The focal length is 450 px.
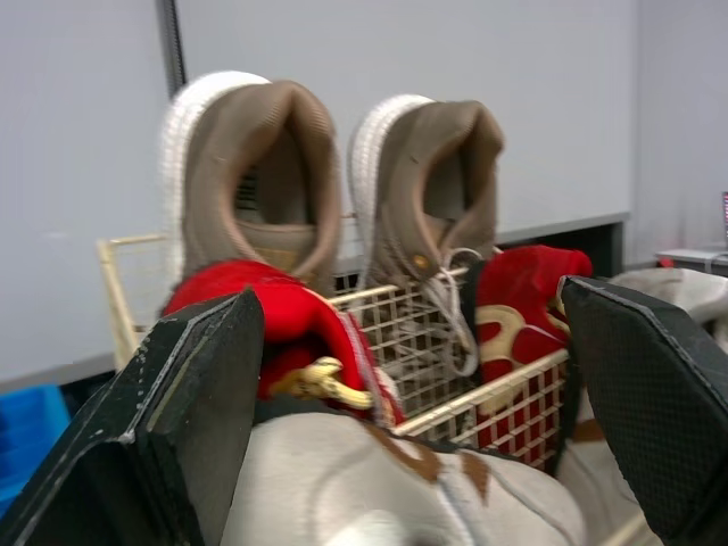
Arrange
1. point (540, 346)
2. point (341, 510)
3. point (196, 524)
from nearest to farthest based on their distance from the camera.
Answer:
point (196, 524)
point (341, 510)
point (540, 346)

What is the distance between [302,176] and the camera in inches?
9.41

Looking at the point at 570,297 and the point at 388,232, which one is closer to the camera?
the point at 570,297

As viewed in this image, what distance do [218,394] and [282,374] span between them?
0.247 ft

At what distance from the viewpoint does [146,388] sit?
6.2 centimetres

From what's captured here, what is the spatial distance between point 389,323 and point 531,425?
0.317 ft

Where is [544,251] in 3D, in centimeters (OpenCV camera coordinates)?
(10.3, -0.8, 26.5)

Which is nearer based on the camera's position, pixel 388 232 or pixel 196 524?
pixel 196 524

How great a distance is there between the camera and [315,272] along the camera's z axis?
23.1 cm

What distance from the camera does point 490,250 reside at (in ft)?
1.05

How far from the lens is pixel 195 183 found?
0.21m

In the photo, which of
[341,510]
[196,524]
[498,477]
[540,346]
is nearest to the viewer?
[196,524]

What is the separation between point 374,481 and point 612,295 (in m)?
0.06

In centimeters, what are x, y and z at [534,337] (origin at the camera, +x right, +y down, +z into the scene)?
(9.2, 4.0, 25.2)

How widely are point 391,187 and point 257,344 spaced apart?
19.4 centimetres

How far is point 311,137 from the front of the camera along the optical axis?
0.21 meters

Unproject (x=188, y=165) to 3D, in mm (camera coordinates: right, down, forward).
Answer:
(-91, -50, 223)

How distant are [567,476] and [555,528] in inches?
4.16

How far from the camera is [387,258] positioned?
269mm

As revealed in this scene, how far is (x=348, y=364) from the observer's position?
0.488 ft

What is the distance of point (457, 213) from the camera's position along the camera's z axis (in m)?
0.32

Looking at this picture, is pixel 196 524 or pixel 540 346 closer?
pixel 196 524

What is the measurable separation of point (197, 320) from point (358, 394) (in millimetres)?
82
